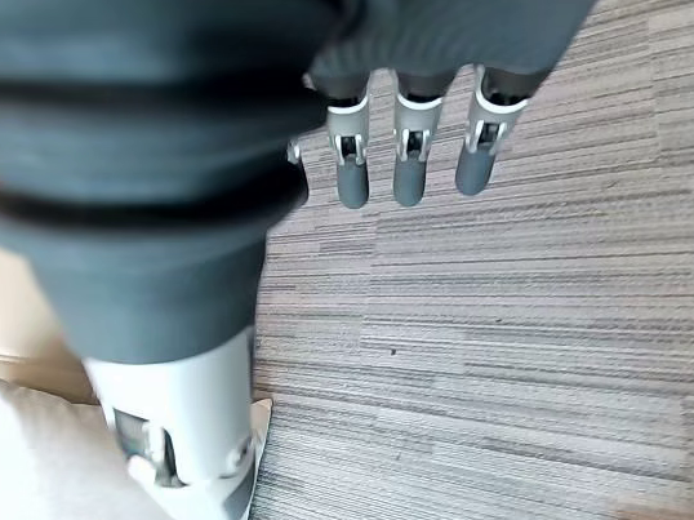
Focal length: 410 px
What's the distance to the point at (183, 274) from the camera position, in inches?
2.5
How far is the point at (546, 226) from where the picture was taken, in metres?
0.661
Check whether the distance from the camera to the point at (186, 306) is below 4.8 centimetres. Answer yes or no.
No.
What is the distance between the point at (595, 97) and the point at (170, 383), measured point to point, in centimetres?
80.9
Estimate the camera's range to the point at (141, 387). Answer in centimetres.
8.4
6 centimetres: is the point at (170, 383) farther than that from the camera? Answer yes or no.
Yes.
